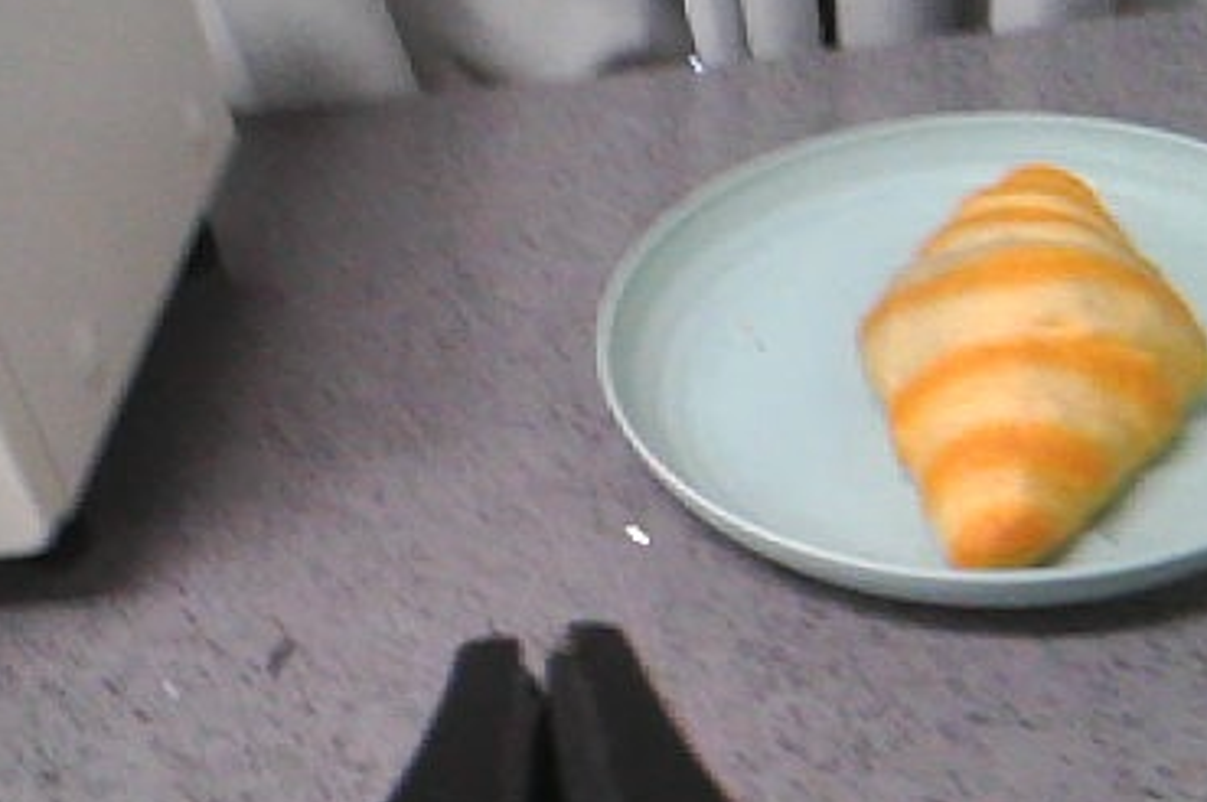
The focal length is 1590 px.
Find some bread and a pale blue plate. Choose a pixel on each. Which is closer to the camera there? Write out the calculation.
Bread: pixel (1035, 360), depth ≈ 37.7 cm
Pale blue plate: pixel (735, 392), depth ≈ 45.0 cm
Compare the depths: 37.7 < 45.0
Closer to the camera: bread
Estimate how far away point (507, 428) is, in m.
0.46
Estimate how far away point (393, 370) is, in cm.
49.3
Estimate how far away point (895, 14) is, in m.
0.61
